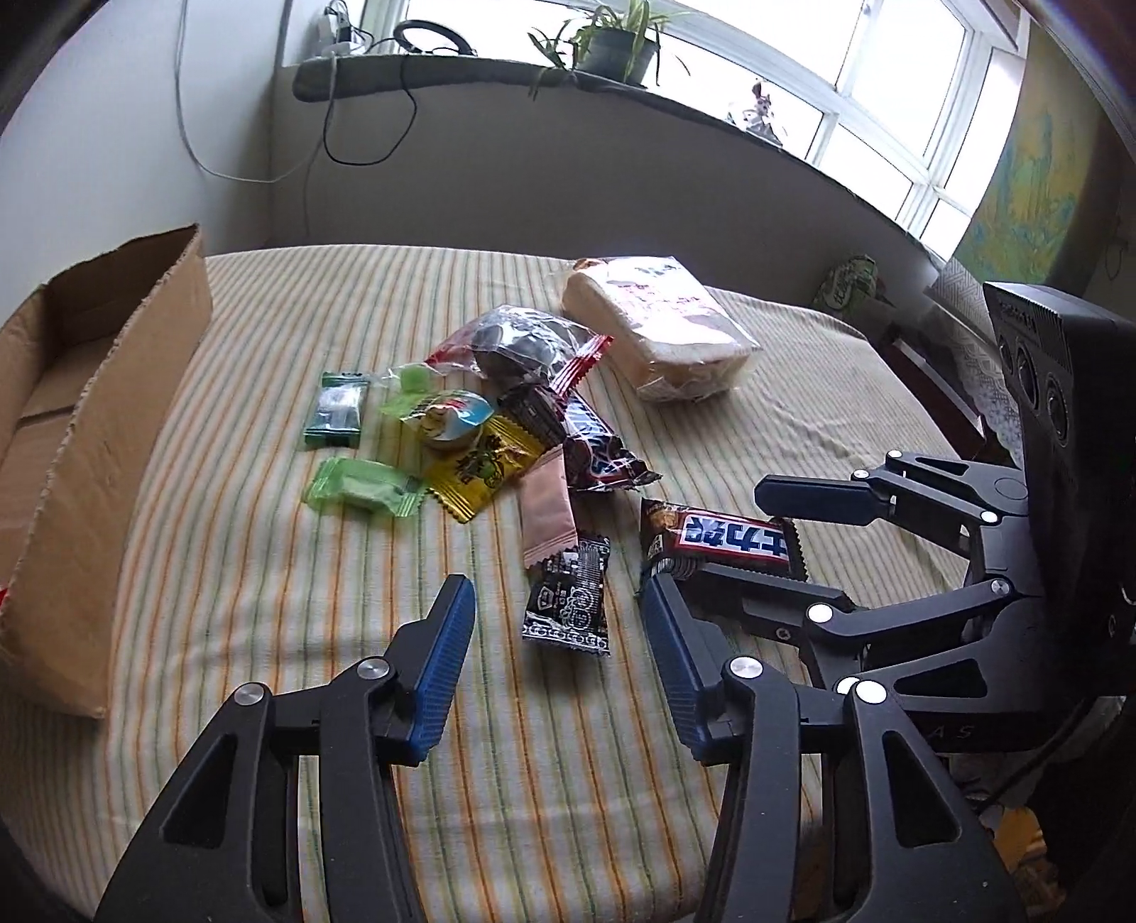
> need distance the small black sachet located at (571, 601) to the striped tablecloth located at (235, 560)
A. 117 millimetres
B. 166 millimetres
A.
